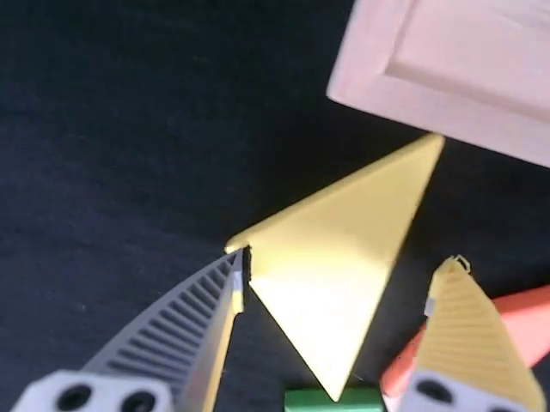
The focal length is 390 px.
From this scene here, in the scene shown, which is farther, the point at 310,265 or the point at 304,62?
the point at 310,265

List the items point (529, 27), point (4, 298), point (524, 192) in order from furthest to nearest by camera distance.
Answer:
point (4, 298), point (524, 192), point (529, 27)

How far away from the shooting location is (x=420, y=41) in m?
0.09

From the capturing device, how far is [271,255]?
118mm

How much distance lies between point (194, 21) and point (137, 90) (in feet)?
0.07

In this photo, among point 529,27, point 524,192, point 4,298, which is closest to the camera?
point 529,27

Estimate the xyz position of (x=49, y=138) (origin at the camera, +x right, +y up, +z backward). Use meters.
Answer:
(-0.061, 0.018, -0.106)

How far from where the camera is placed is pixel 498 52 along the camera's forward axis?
88 millimetres

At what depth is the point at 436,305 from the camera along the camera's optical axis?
100 mm

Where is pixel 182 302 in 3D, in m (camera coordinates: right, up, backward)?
(-0.023, -0.025, -0.099)

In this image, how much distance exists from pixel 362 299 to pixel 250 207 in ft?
0.15

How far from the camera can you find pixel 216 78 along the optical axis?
0.321ft

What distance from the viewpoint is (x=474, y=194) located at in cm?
10.8

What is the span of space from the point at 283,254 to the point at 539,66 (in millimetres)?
80

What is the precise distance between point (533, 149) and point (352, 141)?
0.145 feet

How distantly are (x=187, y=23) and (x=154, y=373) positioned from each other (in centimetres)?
7.9

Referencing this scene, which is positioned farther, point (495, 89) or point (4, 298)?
point (4, 298)

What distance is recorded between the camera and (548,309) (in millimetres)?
113

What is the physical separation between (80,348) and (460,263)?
12.8cm

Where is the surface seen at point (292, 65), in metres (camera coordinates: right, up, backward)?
(0.004, 0.035, -0.096)

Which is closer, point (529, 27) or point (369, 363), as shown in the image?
point (529, 27)

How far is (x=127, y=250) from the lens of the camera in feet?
0.39

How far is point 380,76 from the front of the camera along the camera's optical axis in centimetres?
9.1
